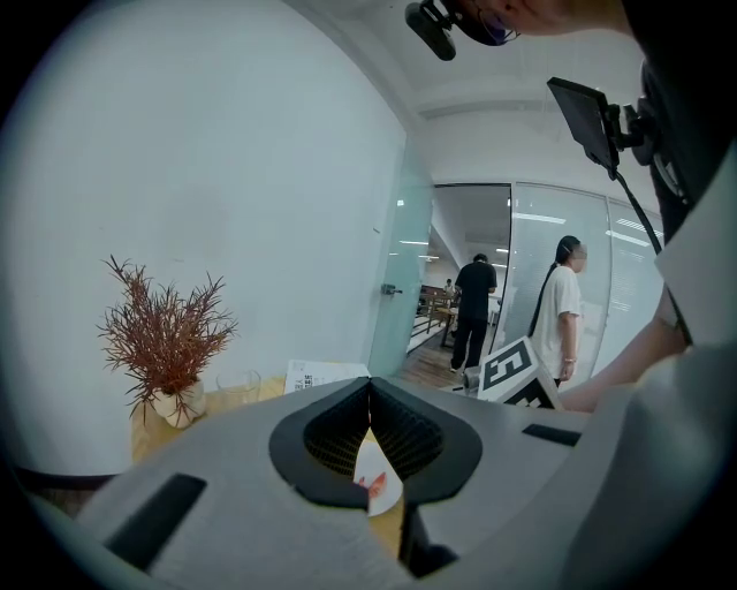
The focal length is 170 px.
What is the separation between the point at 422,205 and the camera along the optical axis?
60.99 inches

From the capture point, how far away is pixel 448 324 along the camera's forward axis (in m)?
3.035

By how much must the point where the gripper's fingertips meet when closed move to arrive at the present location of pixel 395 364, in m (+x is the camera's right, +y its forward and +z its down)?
(0.270, 1.613, 0.689)

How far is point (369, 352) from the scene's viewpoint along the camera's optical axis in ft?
4.650

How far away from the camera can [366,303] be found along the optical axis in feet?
4.116

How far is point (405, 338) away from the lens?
1777mm

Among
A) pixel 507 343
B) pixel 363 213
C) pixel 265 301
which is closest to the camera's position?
pixel 265 301

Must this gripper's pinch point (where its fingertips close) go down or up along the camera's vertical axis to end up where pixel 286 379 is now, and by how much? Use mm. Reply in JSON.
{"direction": "down", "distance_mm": 182}

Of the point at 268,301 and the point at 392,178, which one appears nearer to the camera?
the point at 268,301

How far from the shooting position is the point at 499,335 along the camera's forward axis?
142.1 cm

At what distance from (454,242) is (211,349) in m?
2.176

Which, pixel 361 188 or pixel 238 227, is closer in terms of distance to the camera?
pixel 238 227

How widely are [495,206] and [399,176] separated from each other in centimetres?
117.1

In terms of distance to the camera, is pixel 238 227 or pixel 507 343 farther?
pixel 507 343

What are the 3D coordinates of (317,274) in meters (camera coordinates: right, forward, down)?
(-0.262, 0.858, -0.095)

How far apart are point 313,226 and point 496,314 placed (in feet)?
6.413

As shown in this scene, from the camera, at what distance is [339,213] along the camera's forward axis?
0.888m

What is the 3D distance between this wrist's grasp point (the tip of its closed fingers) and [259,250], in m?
0.693

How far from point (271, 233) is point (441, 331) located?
3.818 m

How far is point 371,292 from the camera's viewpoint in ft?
4.174

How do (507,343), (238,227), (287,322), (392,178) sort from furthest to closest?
(507,343) → (392,178) → (287,322) → (238,227)

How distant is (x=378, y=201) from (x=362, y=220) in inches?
9.13

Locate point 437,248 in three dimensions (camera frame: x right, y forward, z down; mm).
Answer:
(831, 2007, -553)

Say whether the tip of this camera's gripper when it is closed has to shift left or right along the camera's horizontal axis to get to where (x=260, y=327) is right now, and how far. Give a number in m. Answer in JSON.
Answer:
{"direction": "left", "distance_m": 0.464}

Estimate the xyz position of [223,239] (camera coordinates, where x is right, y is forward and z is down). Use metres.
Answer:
(-0.503, 0.488, -0.189)

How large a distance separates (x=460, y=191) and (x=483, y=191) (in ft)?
0.865

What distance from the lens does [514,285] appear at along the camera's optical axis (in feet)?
4.481
